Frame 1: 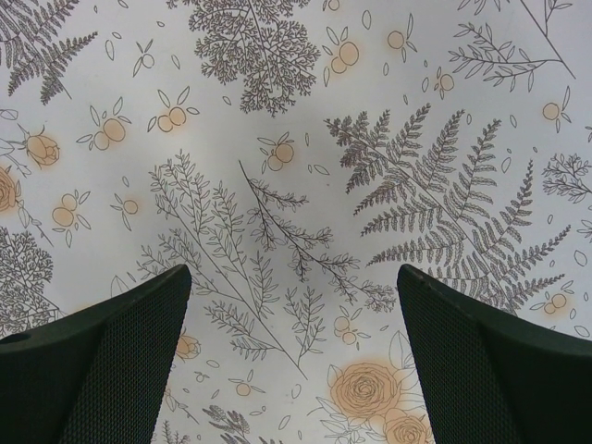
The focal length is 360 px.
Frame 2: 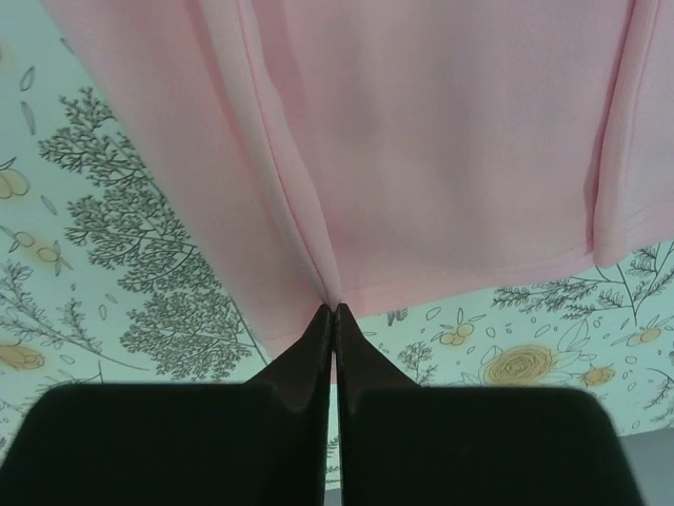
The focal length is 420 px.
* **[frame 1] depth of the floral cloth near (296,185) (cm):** 19.9
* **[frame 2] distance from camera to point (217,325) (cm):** 18.5
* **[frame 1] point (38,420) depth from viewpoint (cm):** 6.4
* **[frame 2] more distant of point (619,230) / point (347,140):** point (619,230)
